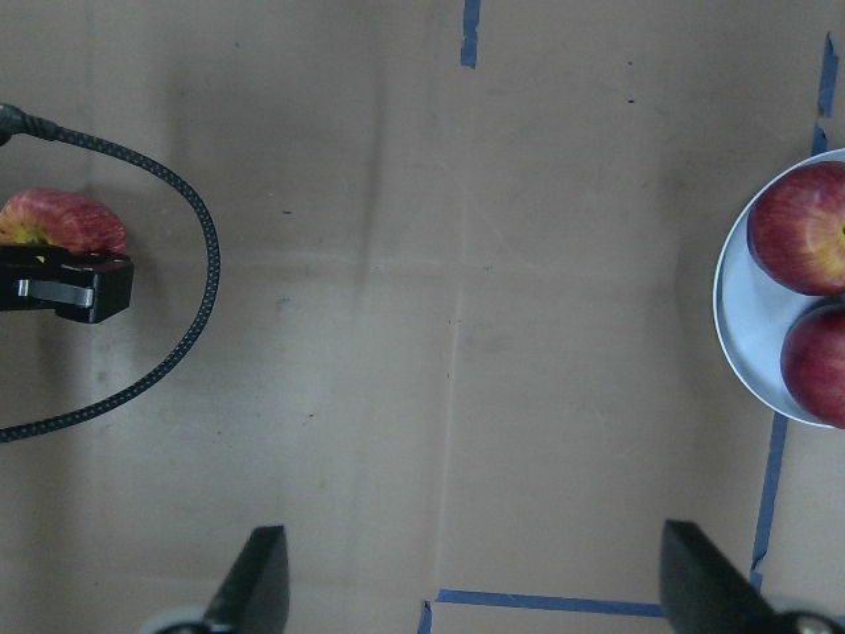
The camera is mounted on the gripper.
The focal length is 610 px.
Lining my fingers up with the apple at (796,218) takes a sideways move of 19.6 cm right.
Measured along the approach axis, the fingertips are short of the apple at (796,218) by 19.8 cm.
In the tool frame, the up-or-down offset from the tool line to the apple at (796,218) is 9.5 cm up.
